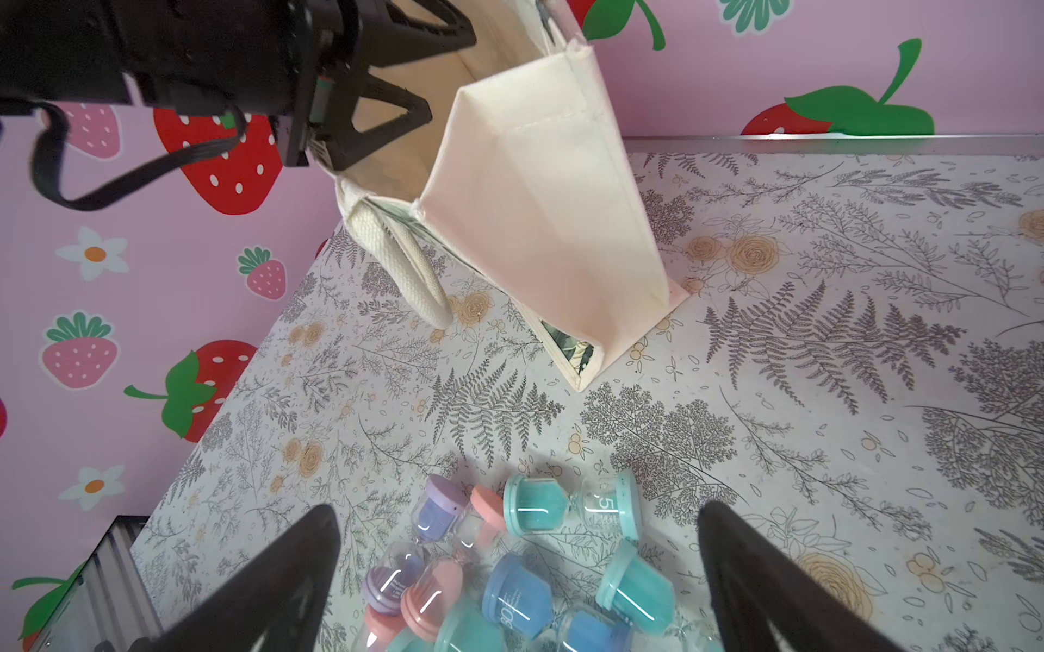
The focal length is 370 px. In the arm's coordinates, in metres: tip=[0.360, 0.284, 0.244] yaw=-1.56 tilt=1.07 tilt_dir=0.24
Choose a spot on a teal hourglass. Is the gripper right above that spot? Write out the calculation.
Teal hourglass: at (564, 502)
Going straight down, the gripper lands at: (631, 553)
Offset right in the picture ≈ -0.048 m
Offset up in the picture ≈ 0.034 m
Picture right, in the arm's axes = (cos(yaw), sin(yaw)) = (cos(-1.56), sin(-1.56)) = (0.011, -1.000)
Picture up, in the arm's axes = (-sin(yaw), cos(yaw)) = (1.000, 0.011)
Move = offset right × picture right + offset up × picture up = -0.048 × (0.011, -1.000) + 0.034 × (1.000, 0.011) = (0.033, 0.048) m
Goal = tip + move = (0.360, 0.284) + (0.033, 0.048) = (0.393, 0.332) m
Length of the move = √(0.033² + 0.048²) = 0.058 m
Lined up (within 0.02 m)? 0.058 ≥ 0.02, so no
